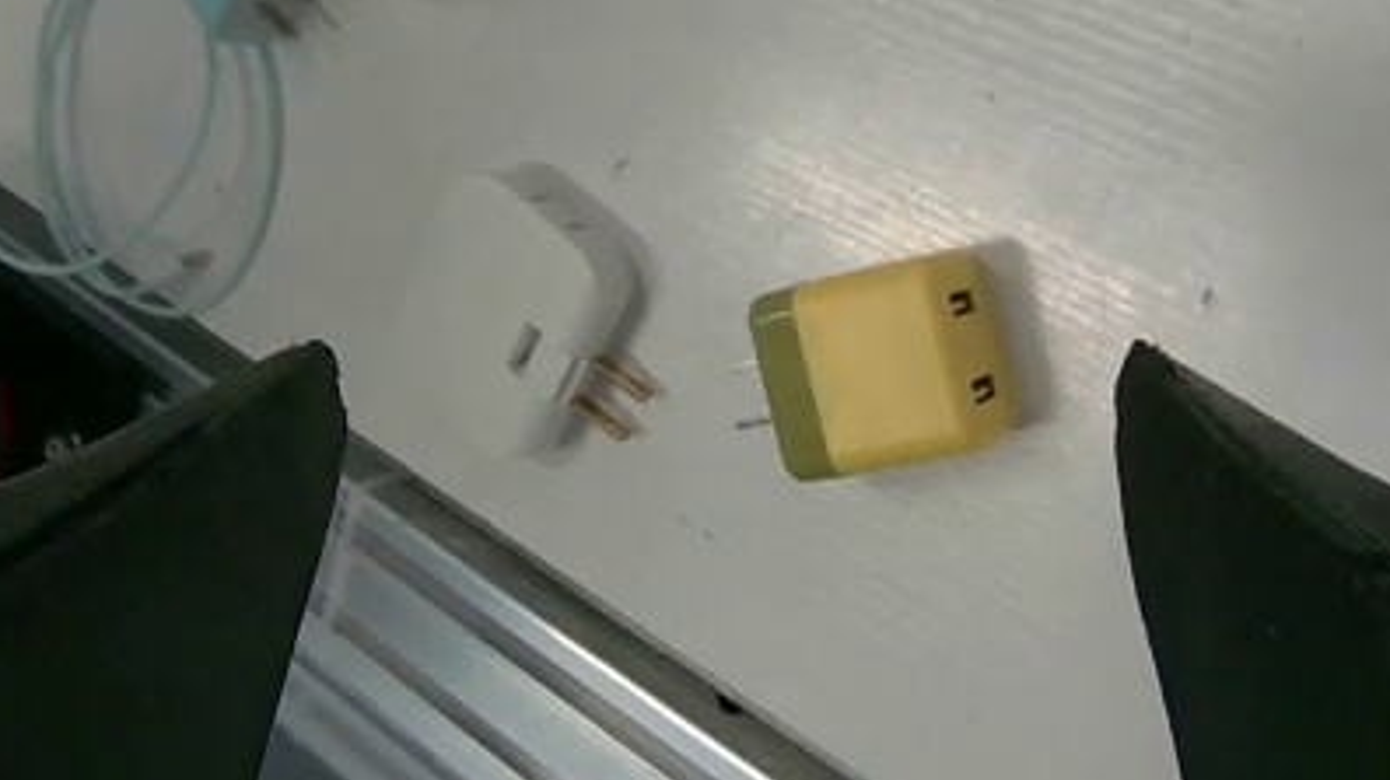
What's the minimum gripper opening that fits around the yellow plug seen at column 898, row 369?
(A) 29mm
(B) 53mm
(B) 53mm
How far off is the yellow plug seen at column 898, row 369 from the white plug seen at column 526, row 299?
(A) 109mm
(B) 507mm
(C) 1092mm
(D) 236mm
(A) 109mm
